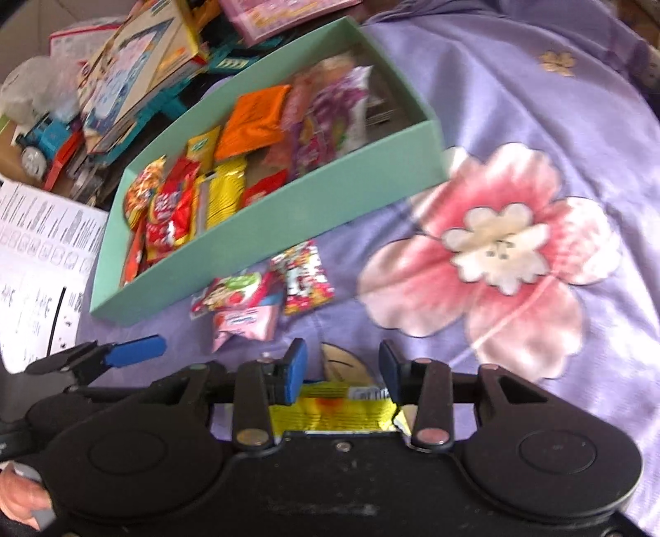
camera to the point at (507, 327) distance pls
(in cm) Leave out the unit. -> 14.7
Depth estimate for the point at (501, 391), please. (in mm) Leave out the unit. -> 70
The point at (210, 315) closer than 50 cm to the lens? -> Yes.
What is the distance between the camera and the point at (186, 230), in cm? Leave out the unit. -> 26.6
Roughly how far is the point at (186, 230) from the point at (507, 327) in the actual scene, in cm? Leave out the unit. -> 27.7
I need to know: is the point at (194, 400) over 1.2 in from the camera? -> Yes.
